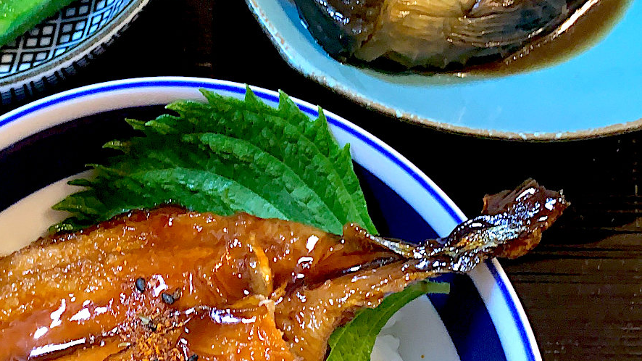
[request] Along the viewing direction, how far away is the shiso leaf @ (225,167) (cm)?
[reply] Roughly 17.7 cm from the viewpoint.
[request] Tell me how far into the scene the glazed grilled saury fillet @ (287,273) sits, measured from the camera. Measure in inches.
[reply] Somewhere near 6.2 in.
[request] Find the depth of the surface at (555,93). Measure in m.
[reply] It's about 0.206 m away.
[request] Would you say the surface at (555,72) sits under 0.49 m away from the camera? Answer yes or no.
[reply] yes
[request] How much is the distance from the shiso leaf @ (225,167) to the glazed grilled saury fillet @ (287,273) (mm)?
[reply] Straight line: 27 mm.
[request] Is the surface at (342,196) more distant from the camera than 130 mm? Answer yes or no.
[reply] yes
